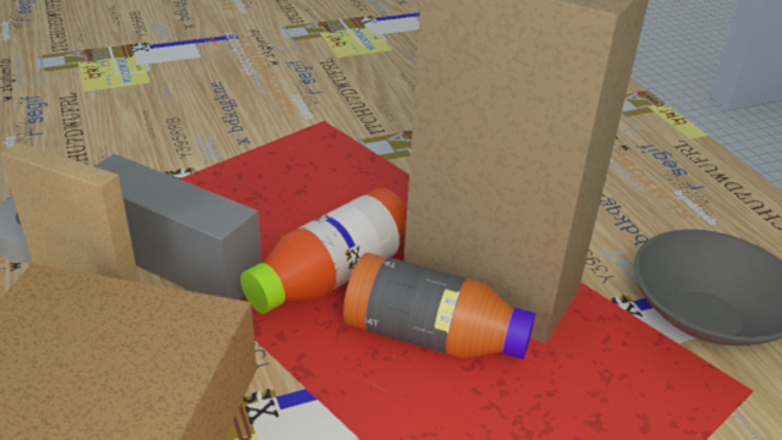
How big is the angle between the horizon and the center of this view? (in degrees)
37

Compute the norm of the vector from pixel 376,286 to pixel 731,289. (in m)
0.258

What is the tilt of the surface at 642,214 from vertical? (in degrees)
90

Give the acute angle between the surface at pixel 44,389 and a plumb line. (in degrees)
90

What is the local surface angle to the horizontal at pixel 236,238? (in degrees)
90

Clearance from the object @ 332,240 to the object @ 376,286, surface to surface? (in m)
0.007

